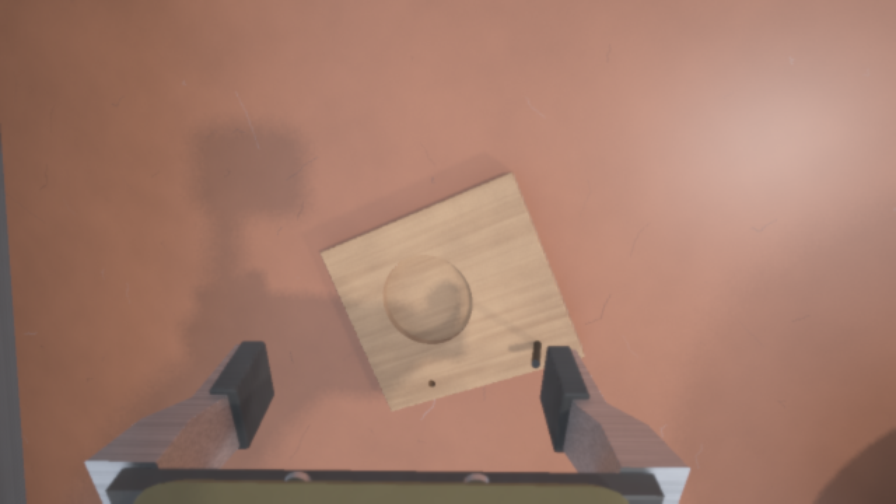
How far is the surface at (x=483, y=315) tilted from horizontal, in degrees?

0°

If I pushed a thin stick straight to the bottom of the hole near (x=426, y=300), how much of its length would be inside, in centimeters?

0.5 centimeters

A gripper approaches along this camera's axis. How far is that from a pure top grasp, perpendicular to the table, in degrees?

18°

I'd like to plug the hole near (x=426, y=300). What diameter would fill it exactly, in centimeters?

4.9 centimeters

